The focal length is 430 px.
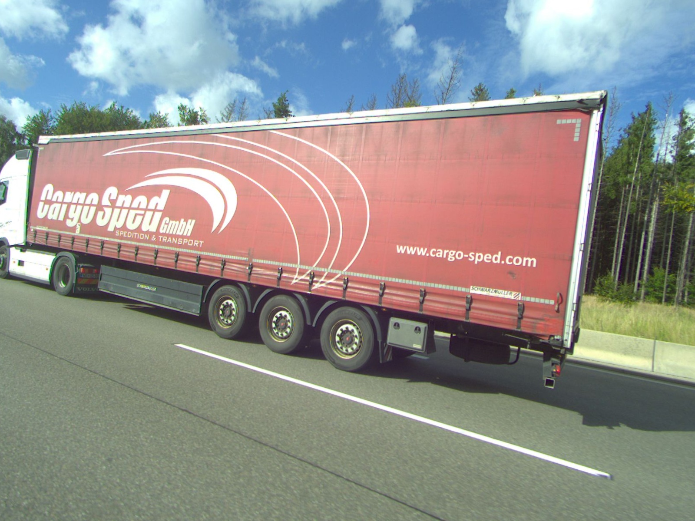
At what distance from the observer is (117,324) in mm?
7942

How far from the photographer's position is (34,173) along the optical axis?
12060 mm

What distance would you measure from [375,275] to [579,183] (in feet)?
9.38

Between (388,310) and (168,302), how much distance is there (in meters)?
4.76

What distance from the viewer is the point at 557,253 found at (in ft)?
17.4

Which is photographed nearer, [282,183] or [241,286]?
[282,183]

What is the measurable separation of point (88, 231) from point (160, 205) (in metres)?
2.68

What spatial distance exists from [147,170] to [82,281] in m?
3.46

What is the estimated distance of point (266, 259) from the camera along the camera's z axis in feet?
24.6

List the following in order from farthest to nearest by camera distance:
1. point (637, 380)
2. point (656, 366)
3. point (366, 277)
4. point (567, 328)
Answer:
1. point (656, 366)
2. point (637, 380)
3. point (366, 277)
4. point (567, 328)

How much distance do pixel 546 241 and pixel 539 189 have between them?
2.08 feet

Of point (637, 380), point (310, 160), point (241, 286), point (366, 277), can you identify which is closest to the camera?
point (366, 277)

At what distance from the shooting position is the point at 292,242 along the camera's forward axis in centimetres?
729

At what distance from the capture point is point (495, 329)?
6037 mm

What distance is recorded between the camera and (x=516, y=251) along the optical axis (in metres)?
5.51

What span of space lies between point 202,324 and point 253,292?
2.10 m

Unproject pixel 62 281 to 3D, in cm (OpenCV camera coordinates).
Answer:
(-731, 53, 1078)

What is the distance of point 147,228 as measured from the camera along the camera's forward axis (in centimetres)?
915

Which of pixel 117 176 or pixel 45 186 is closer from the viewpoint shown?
pixel 117 176

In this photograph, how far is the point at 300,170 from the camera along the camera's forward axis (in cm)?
734

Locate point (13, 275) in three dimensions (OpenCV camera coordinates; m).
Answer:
(-9.75, 0.42, 12.21)

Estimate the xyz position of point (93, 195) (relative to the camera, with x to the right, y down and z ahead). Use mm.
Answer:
(-6207, -1536, 10315)

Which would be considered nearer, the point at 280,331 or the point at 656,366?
the point at 280,331
